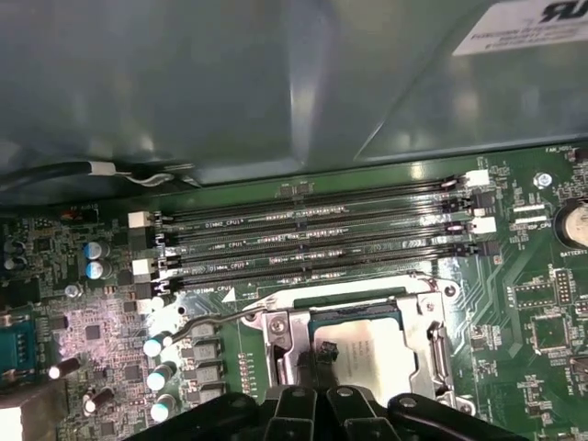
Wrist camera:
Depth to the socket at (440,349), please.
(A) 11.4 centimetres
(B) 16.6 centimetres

(B)

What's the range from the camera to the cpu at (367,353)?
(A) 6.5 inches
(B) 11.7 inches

(A)

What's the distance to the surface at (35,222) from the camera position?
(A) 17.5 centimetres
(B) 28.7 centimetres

(A)

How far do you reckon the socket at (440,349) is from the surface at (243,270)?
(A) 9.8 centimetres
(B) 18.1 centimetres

(A)

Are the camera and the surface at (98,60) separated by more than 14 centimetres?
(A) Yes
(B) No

(B)

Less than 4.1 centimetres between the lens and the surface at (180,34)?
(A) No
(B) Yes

(A)

